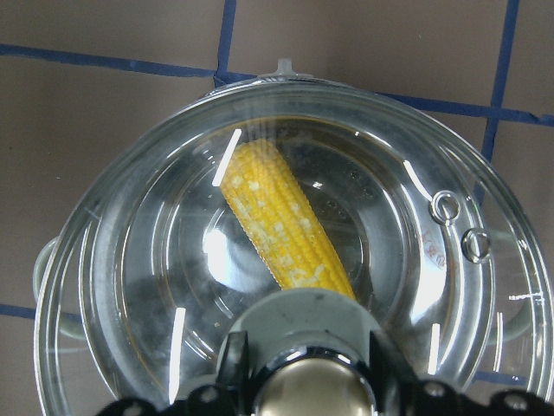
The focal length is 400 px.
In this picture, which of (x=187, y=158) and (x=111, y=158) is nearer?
(x=187, y=158)

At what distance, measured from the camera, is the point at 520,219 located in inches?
8.02

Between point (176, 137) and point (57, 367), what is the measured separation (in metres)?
0.131

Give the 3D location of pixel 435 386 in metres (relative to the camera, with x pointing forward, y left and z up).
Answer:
(0.110, -0.043, -0.049)

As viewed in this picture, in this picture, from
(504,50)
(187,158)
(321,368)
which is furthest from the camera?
(504,50)

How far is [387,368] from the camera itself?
0.131 metres

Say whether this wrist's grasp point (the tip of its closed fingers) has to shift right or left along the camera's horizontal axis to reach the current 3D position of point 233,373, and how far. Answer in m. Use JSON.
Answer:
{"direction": "left", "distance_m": 0.026}

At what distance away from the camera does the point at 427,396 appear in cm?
10.8

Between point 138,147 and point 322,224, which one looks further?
point 322,224

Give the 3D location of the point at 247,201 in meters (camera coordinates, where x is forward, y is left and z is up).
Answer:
(0.265, 0.021, 0.004)

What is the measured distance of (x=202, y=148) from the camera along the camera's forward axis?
24.7cm

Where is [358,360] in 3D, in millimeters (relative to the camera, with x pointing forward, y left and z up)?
(142, -28, -54)

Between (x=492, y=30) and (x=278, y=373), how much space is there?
1.138 ft

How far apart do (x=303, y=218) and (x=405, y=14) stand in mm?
210

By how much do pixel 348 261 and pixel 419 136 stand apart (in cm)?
11.5

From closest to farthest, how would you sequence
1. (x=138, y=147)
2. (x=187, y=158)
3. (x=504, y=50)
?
(x=138, y=147), (x=187, y=158), (x=504, y=50)

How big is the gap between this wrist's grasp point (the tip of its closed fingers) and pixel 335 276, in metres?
0.119

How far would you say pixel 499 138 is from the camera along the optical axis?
351 millimetres

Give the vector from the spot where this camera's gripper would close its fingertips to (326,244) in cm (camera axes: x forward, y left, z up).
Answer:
(11.6, -2.1, 3.2)

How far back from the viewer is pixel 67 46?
0.353 metres

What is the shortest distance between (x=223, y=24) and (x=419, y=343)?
298 millimetres

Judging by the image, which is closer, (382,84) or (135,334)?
(135,334)

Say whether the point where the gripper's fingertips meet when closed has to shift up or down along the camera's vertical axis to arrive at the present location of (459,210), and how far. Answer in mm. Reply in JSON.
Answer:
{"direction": "up", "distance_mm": 56}

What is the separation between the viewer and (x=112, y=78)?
13.96 inches

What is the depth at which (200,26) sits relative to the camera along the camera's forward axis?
1.145ft

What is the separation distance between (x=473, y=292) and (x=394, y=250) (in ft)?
0.201

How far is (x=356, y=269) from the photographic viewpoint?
0.303m
